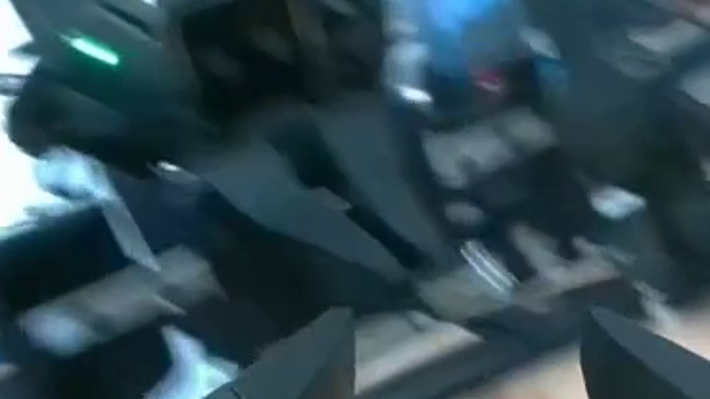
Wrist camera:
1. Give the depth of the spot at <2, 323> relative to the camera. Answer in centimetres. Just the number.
18.5
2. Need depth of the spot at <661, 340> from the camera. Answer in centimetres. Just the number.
8.6
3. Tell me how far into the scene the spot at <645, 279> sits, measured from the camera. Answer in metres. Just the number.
0.423
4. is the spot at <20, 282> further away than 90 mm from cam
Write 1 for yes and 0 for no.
1
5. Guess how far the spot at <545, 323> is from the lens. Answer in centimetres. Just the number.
44.4
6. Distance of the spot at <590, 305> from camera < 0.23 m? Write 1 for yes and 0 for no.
0
